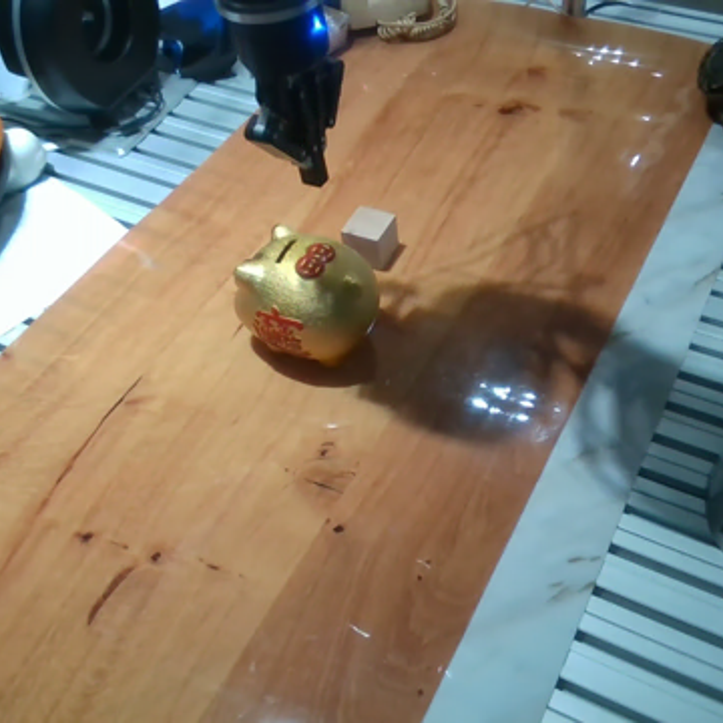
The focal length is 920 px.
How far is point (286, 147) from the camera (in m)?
0.77
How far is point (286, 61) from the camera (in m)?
0.72
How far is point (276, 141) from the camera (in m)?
0.75
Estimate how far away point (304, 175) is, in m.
0.83
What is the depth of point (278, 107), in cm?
74.8
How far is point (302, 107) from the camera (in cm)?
76.5
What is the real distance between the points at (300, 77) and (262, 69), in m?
0.04
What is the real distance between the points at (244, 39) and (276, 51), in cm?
2.7
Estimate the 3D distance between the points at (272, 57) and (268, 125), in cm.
5.4
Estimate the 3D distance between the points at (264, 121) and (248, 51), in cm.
5.5
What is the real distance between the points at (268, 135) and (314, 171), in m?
0.09
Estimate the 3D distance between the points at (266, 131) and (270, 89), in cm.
3.3
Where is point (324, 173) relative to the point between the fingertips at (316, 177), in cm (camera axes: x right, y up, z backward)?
0.8, 0.3, 0.3
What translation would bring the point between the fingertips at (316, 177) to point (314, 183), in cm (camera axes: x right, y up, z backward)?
-0.1, -0.7, 0.9
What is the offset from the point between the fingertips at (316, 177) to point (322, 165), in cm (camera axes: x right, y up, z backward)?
0.7, 0.9, 1.0
